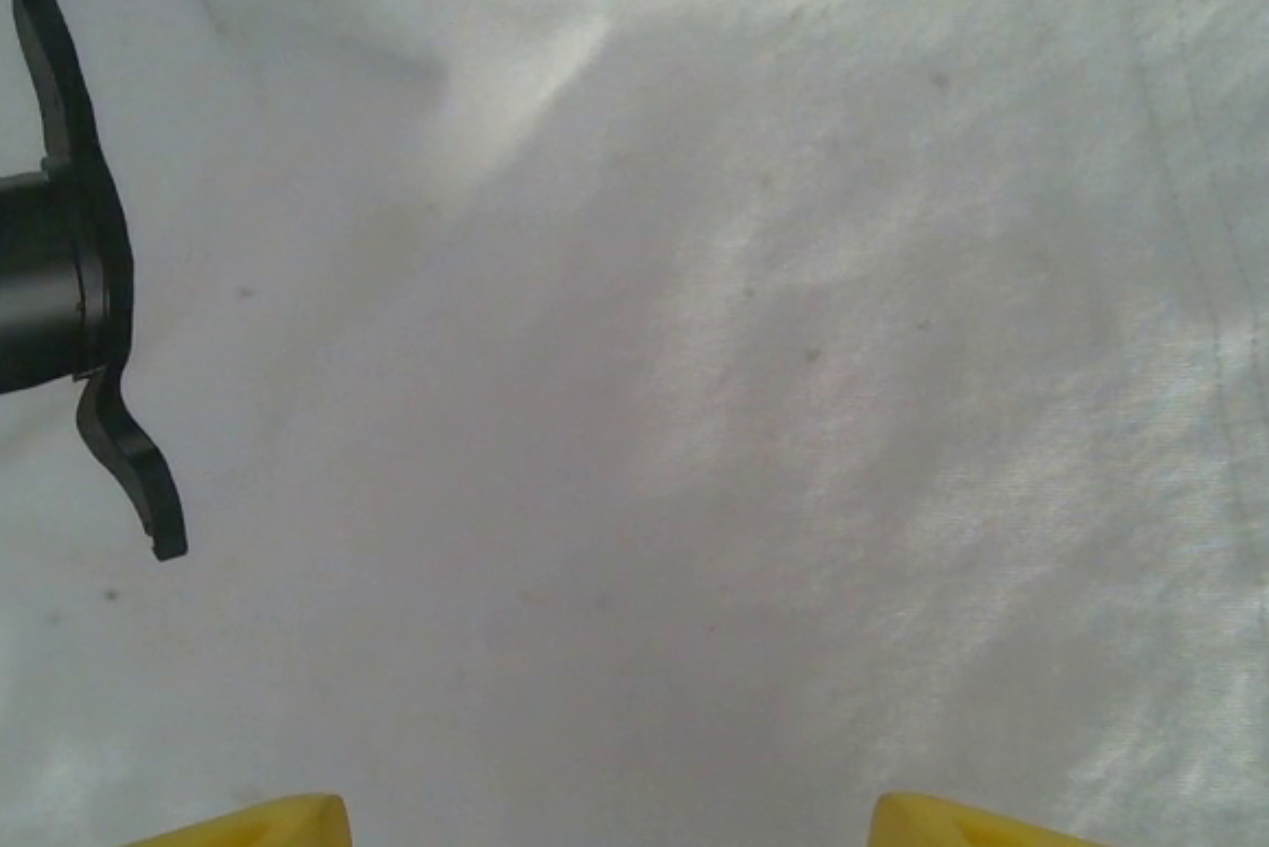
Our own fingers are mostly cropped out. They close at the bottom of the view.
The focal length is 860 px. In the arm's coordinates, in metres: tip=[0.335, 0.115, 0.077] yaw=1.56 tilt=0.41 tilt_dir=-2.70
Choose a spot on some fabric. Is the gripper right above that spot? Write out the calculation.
Fabric: at (716, 419)
Spot straight below the gripper: (672, 678)
Offset right in the image ≈ 0.008 m
Offset up in the image ≈ 0.046 m
Image right, in the arm's axes = (cos(yaw), sin(yaw)) = (cos(1.56), sin(1.56)) = (0.011, 1.000)
Image up, in the arm's axes = (-sin(yaw), cos(yaw)) = (-1.000, 0.011)
Move = offset right × image right + offset up × image up = 0.008 × (0.011, 1.000) + 0.046 × (-1.000, 0.011) = (-0.046, 0.009) m
New position = tip + move = (0.335, 0.115) + (-0.046, 0.009) = (0.289, 0.124) m
Distance to move = √((-0.046)² + 0.009²) = 0.047 m
Lined up (within 0.02 m)? 0.047 ≥ 0.02, so no
